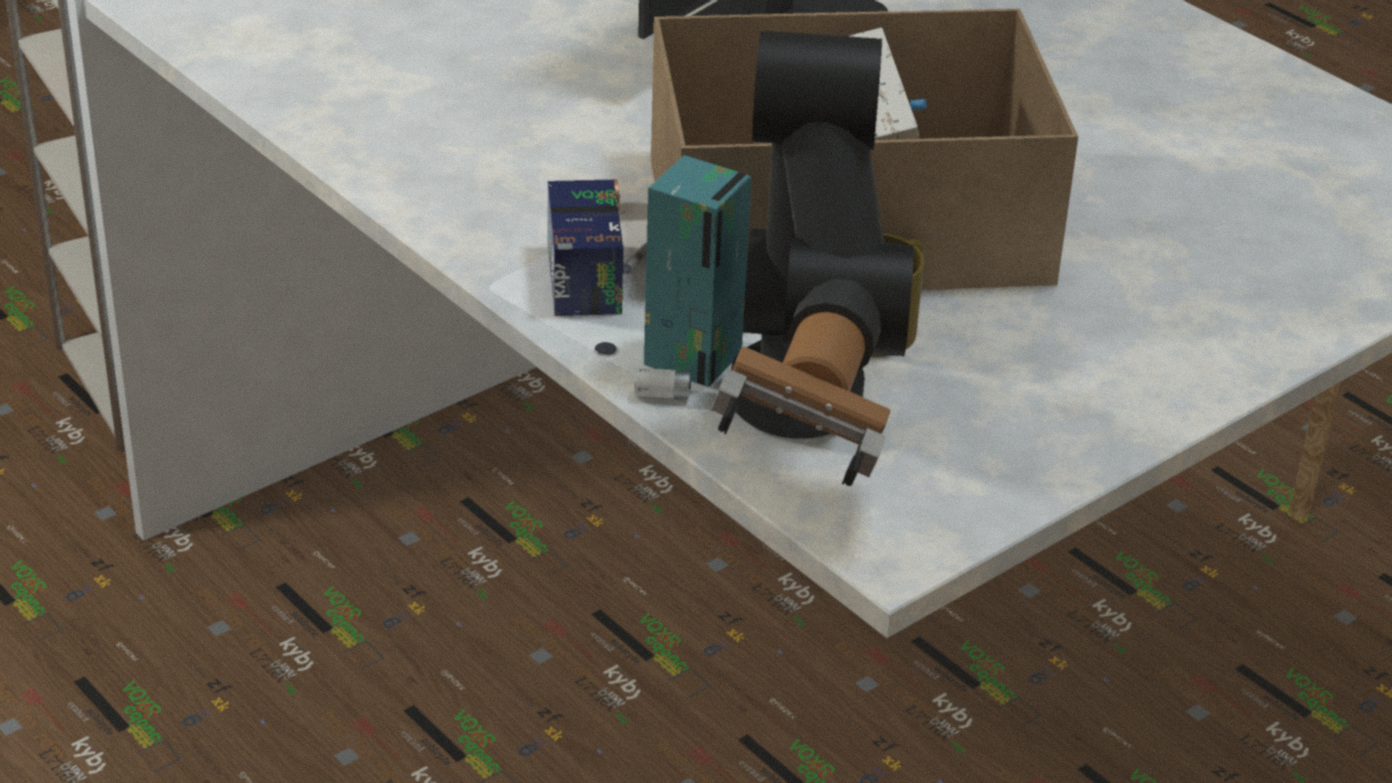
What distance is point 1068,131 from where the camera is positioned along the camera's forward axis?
94.37 inches

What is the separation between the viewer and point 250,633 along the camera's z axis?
323.8cm

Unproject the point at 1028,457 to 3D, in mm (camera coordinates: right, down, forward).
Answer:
(299, 60, 2251)

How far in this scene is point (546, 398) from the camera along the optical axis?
366.8 cm

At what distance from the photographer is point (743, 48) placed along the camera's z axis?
8.437 ft

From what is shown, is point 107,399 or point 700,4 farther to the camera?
point 107,399

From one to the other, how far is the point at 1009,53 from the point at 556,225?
0.545 m

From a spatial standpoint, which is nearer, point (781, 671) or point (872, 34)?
point (872, 34)

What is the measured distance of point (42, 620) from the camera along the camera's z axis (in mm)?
3245

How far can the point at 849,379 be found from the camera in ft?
6.476

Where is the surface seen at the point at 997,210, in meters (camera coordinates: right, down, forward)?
(0.292, -0.175, 2.417)

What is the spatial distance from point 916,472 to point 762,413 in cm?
14.8

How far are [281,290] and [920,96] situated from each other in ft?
3.493

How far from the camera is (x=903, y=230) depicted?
7.934 feet

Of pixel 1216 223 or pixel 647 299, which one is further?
pixel 1216 223

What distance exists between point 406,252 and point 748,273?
18.34 inches

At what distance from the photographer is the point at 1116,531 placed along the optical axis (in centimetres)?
346.4
